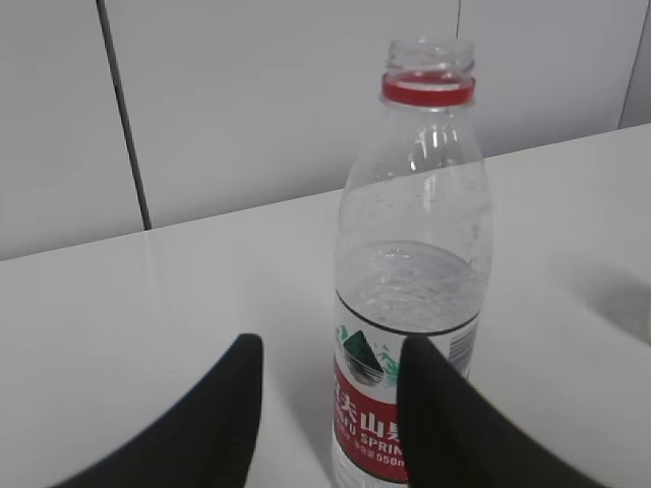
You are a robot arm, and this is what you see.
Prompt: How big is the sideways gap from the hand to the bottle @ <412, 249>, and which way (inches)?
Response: 1.1 right

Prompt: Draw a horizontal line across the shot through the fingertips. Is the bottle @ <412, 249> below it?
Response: no

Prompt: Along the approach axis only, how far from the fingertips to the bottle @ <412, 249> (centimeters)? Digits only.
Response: 6.4

